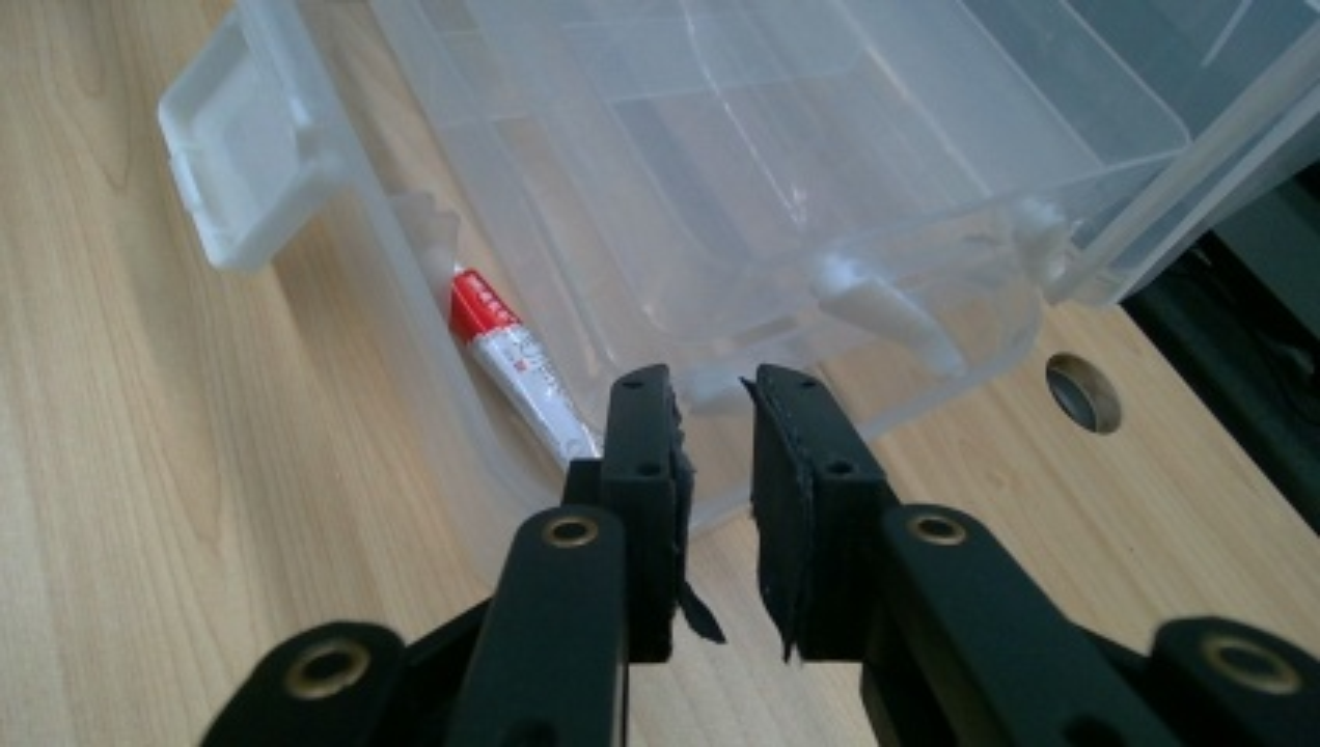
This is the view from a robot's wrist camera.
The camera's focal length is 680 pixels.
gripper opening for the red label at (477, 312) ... 0.8 inches
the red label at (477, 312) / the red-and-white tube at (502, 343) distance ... 0.6 inches
